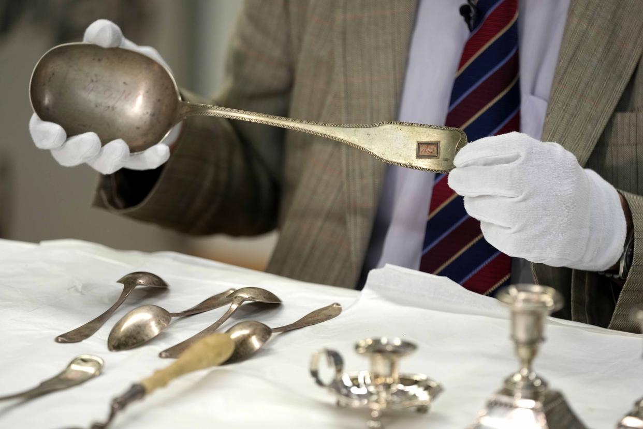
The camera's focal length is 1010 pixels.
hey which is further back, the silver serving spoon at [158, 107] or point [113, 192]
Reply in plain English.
Of the silver serving spoon at [158, 107] and point [113, 192], the more remote from the camera is point [113, 192].

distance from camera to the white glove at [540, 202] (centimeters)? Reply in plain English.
The estimated depth of the white glove at [540, 202] from the camera is 70.5 cm.

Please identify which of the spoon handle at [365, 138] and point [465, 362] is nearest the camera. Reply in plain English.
Between the spoon handle at [365, 138] and point [465, 362], the lens is nearest to point [465, 362].

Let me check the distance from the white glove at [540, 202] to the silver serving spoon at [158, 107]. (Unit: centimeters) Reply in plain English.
Taking depth into account, the white glove at [540, 202] and the silver serving spoon at [158, 107] are 31.0 cm apart.

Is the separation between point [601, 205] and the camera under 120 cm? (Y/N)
Y.

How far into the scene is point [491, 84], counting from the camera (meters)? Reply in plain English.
Point [491, 84] is at a depth of 0.873 m.

